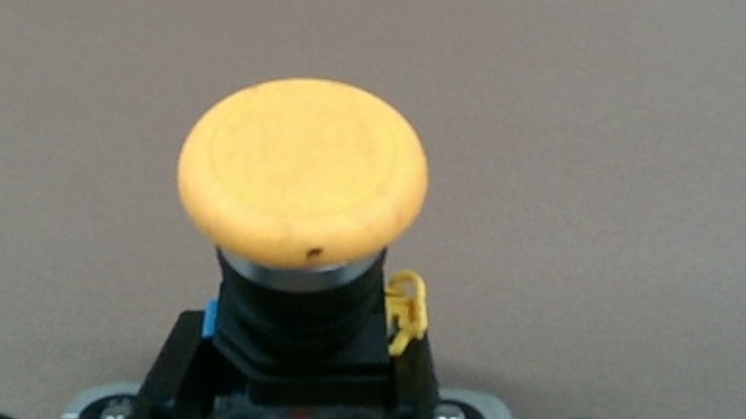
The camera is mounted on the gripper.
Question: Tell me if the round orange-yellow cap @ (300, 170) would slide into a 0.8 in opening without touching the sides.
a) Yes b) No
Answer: b

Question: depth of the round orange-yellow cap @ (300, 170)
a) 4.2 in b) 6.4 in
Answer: a

